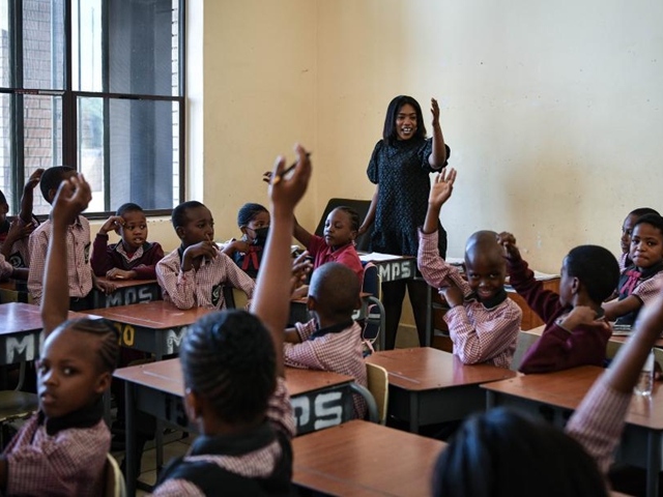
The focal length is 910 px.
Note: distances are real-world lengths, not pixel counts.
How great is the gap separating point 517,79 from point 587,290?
3397 mm

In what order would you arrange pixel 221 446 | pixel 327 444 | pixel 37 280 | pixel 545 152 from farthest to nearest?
pixel 545 152
pixel 37 280
pixel 327 444
pixel 221 446

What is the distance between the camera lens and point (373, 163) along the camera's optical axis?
20.6 feet

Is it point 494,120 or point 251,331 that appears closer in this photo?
point 251,331

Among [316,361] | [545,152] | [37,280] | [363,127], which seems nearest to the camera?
[316,361]

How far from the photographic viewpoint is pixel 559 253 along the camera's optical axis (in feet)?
19.6

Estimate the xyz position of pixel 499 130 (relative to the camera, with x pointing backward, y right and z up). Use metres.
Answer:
(-6.28, 1.17, 0.82)

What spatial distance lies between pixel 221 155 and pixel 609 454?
5779 millimetres

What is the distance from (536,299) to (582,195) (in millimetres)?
2490

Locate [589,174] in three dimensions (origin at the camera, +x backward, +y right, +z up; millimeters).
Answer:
(-5809, 1663, 477)

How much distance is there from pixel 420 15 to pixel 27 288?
3.51 metres

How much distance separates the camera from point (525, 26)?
6.09m

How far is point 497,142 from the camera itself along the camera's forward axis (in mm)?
6298

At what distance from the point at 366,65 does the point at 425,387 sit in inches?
184

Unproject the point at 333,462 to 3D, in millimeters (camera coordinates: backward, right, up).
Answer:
(-2120, 4, -498)

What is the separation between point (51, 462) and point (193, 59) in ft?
17.5

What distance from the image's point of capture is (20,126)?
6159 mm

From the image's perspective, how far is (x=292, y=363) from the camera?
2925 mm

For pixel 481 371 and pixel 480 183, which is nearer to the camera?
pixel 481 371

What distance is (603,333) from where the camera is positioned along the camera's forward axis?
2.97 m

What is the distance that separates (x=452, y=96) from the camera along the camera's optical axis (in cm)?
658

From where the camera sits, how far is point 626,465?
2.73 m

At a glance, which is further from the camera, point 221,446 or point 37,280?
point 37,280
